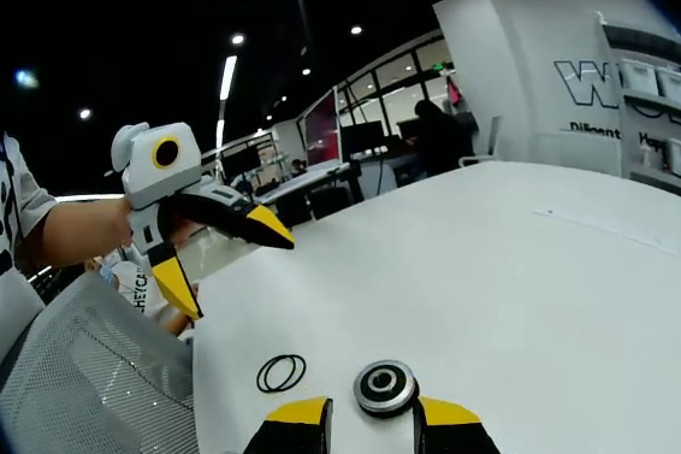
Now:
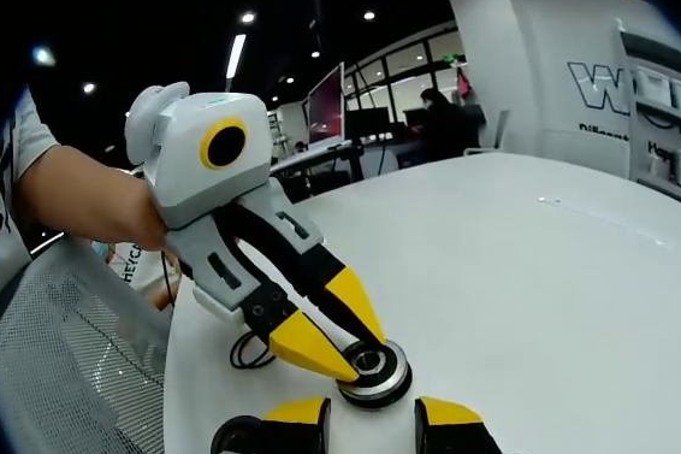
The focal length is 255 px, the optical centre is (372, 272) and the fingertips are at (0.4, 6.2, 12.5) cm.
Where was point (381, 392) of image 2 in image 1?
[391, 406]
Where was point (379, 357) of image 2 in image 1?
[391, 376]
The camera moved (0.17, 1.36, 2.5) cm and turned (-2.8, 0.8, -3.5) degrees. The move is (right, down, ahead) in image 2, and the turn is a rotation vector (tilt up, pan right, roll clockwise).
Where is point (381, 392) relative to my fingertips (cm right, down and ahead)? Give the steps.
In image 1: (391, 406)
Lens distortion: too large to triangulate
Depth by eye ≈ 11.9 cm
Right of the camera ≈ 0.5 cm
Down from the camera ≈ 6.1 cm
From the fingertips = (right, down, depth) - fingertips = (0.5, 6.1, 11.9) - (0.4, 6.2, 12.5) = (0.1, -0.1, -0.6) cm
Would the fingertips close on that exact spot? yes
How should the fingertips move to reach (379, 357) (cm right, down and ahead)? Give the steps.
In image 1: (391, 376)
Lens distortion: small
Without the rotation = (391, 376) rotated by (2.8, -0.8, 3.5) degrees = (381, 363)
Parallax in y = 363 - 357 = 6 px, too small to triangulate
Depth by eye ≈ 13.4 cm
Right of the camera = (x - centre x) * depth / focal length = (379 - 372) * 13.4 / 255 = 0.4 cm
Down from the camera = (y - centre y) * depth / focal length = (357 - 272) * 13.4 / 255 = 4.5 cm
From the fingertips = (right, down, depth) - fingertips = (0.4, 4.5, 13.4) - (0.4, 6.2, 12.5) = (0.0, -1.7, 0.9) cm
Would the fingertips close on that exact spot? maybe
